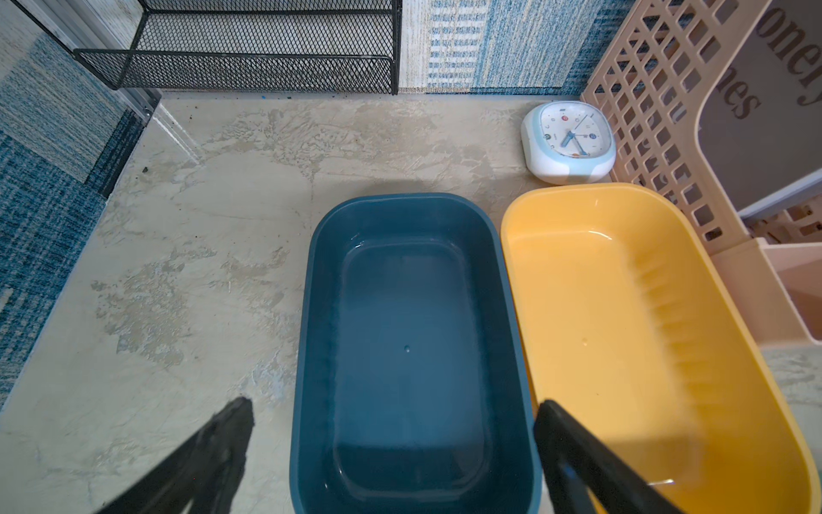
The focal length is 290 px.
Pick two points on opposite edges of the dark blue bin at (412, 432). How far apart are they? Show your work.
Real size ≈ 16.3 cm
Edge pixels: (299, 353), (522, 353)
Size in pixels = 522 − 299 = 223 px
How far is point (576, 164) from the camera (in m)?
0.30
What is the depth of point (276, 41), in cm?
37.5
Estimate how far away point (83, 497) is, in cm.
24.0
